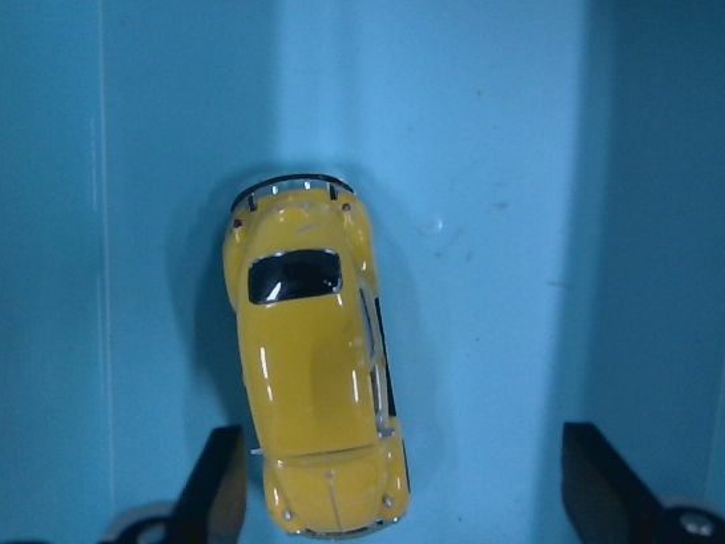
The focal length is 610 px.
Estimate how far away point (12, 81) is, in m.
0.161
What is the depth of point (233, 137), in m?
0.203
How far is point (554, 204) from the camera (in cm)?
20.7
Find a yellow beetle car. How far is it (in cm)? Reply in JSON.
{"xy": [297, 250], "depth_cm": 17.9}
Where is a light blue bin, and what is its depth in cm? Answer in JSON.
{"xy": [540, 85], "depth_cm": 20.1}
